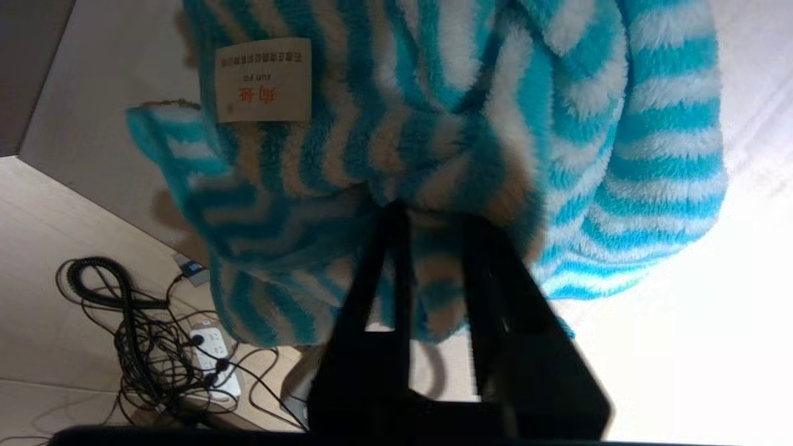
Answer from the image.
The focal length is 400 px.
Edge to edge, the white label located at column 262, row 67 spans 0.03 m.
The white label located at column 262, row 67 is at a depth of 0.15 m.
